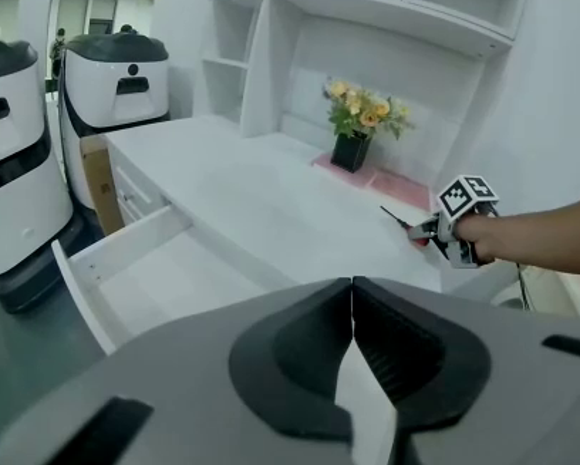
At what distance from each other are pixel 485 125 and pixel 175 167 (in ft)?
2.586

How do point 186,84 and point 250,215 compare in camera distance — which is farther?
point 186,84

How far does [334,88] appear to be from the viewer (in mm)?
452

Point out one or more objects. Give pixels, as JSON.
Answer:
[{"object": "drawer", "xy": [76, 282]}]

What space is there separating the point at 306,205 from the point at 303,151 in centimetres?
33.6

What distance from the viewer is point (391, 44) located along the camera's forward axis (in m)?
0.488

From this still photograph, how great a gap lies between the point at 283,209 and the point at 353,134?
330 mm

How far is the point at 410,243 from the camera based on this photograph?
1.468 ft

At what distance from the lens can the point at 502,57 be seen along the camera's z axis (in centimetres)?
23.2

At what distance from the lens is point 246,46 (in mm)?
771

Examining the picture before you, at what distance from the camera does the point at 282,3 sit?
0.472m

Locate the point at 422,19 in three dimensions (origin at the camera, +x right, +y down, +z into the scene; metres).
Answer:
(0.298, -0.519, 0.288)

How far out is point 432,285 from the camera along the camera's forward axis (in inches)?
14.29

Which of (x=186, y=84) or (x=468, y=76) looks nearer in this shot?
(x=468, y=76)

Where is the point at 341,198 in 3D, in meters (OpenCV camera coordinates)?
(0.135, -0.088, 0.553)

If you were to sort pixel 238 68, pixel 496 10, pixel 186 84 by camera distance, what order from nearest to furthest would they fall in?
pixel 496 10
pixel 238 68
pixel 186 84

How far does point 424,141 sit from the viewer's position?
0.610 m

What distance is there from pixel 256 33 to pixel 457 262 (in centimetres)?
82.7
